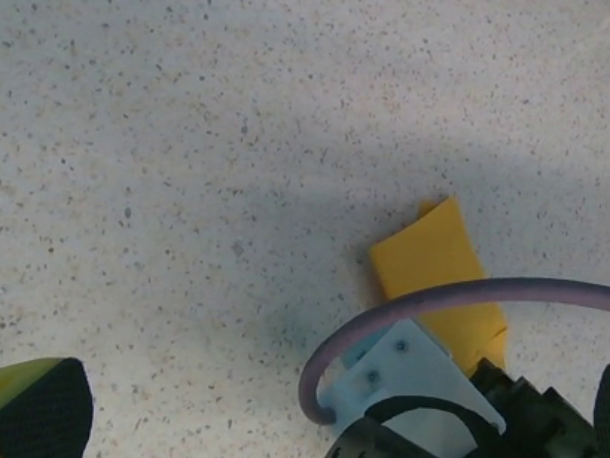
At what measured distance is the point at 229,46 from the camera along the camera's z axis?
0.353m

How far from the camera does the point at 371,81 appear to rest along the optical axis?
40.0cm

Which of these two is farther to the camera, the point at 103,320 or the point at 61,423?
the point at 103,320

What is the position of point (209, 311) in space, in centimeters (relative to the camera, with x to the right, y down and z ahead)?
(-5.2, 4.5, 32.5)

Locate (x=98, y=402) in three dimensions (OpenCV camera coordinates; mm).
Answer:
(-100, 84, 294)

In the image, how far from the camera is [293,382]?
34.2 centimetres

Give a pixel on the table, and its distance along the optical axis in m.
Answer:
[155, 45], 0.332 m

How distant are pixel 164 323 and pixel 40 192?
0.091 metres

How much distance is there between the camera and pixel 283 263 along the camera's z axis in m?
0.349

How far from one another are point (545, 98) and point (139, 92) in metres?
0.342

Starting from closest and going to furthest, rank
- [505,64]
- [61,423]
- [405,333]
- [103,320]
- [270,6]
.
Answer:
1. [61,423]
2. [405,333]
3. [103,320]
4. [270,6]
5. [505,64]

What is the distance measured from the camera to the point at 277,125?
14.20 inches

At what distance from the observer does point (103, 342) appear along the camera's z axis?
299 millimetres

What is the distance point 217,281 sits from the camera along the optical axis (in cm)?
33.0

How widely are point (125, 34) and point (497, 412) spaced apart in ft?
0.906

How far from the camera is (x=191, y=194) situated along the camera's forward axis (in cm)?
33.0

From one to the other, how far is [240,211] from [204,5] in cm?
13.0

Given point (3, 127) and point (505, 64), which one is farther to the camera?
point (505, 64)
